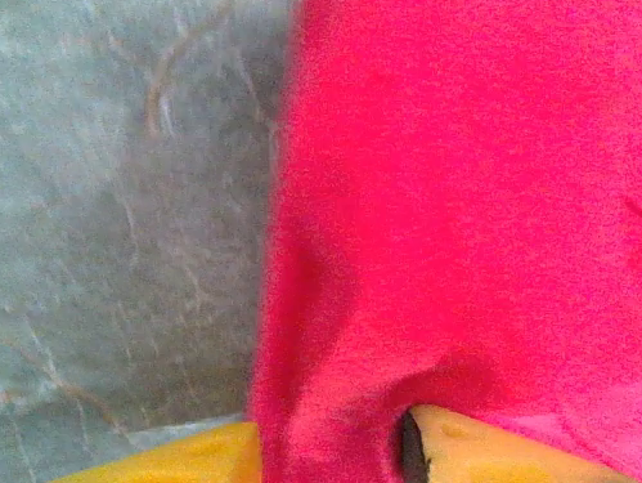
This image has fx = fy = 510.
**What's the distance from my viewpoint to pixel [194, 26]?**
Maybe 8 cm.

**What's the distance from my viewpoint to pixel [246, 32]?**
Maybe 8 cm.

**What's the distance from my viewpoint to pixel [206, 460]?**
Maybe 7 cm.

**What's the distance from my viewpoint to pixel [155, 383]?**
Maybe 10 cm.

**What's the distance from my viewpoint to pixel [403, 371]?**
Maybe 10 cm.

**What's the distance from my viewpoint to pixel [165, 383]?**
Maybe 10 cm.

